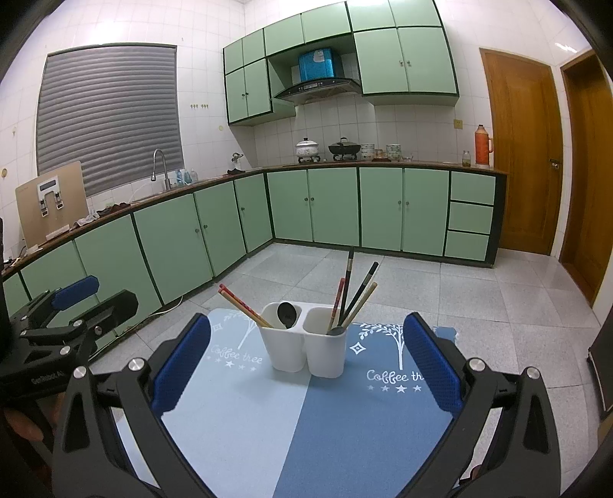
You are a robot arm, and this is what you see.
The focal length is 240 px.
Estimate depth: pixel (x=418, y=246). About 1.773 m from the camera.
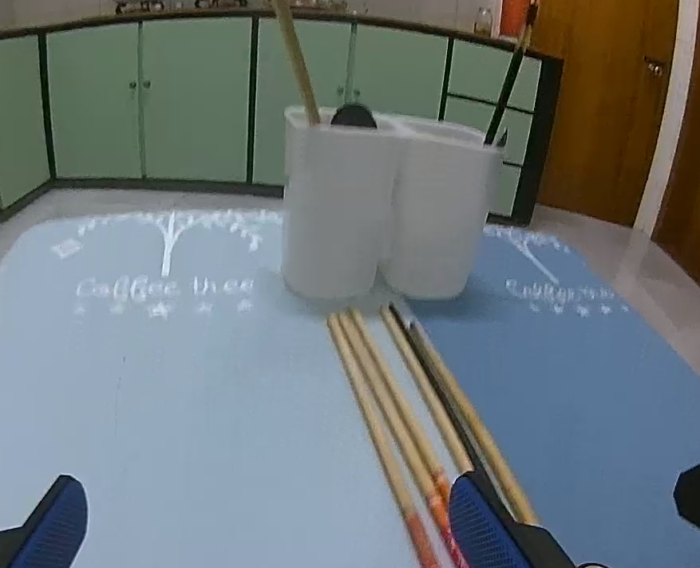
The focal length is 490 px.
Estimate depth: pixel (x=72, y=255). About 0.357 m from the camera.
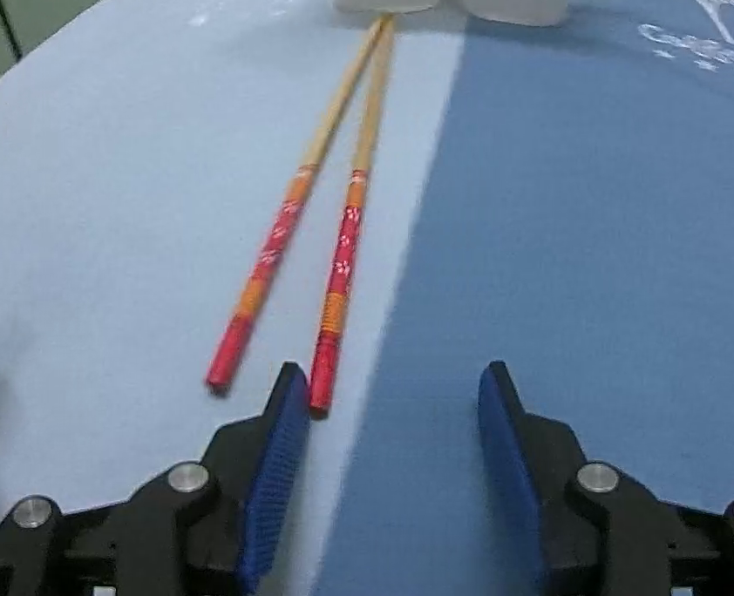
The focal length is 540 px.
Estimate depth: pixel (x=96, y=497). About 0.121 m from the camera.
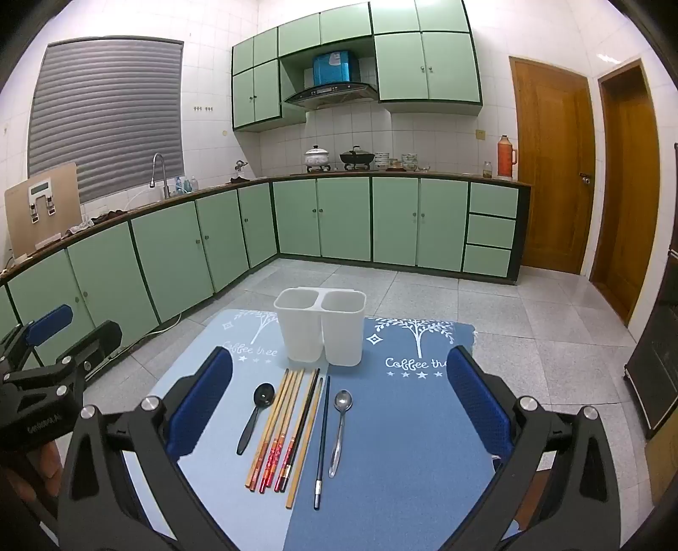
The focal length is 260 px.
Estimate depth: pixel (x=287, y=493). About 0.236 m from the camera.
